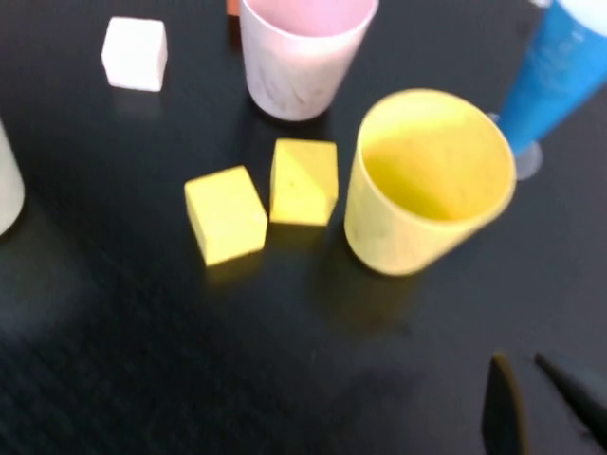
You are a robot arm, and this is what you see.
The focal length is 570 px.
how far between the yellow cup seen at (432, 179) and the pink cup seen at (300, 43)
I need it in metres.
Approx. 0.119m.
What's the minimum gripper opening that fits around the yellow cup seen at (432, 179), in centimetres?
Approx. 10.0cm.
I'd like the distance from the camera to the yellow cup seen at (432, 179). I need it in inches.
Approx. 14.4in.
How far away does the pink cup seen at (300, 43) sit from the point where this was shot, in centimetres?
Approx. 33.0cm.
